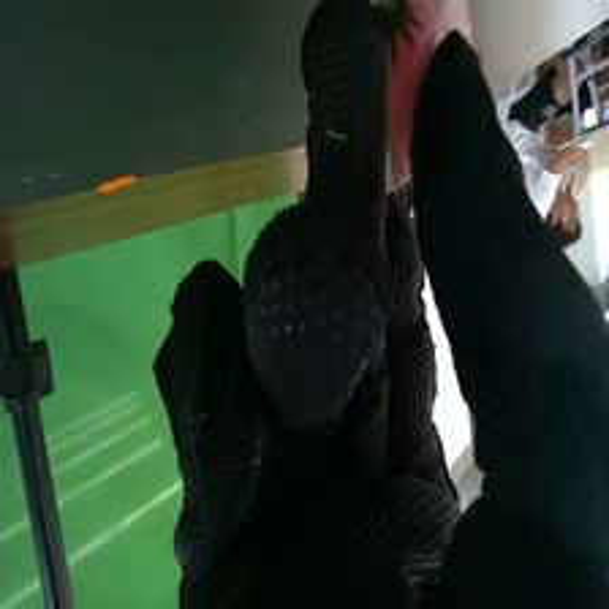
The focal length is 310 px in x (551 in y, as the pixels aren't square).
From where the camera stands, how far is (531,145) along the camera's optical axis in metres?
2.132

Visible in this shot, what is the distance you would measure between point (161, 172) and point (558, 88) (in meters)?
2.673

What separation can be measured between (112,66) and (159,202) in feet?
0.493

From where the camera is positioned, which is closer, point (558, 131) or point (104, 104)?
point (104, 104)

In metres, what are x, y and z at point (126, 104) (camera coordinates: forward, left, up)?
(0.139, 0.083, 0.051)

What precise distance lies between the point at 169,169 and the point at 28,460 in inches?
8.64

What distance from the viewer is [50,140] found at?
139 mm

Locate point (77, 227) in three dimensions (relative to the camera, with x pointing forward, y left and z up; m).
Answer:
(0.238, 0.180, 0.033)

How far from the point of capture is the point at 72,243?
0.264 m

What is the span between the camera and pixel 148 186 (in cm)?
22.3

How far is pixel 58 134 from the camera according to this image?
0.138m

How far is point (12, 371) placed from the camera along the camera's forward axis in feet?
0.893

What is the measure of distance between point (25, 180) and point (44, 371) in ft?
0.589

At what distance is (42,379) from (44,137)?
0.215 meters

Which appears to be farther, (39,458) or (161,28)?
(39,458)

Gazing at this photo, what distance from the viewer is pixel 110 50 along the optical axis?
0.362 ft

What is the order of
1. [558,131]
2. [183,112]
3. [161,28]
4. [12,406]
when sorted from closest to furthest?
[161,28], [183,112], [12,406], [558,131]

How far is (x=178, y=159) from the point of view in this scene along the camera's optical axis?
20.6cm

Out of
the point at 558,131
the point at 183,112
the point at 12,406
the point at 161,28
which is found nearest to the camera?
the point at 161,28

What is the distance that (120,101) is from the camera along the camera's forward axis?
0.136 meters

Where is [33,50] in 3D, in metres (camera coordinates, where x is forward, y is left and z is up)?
(0.099, 0.089, 0.046)
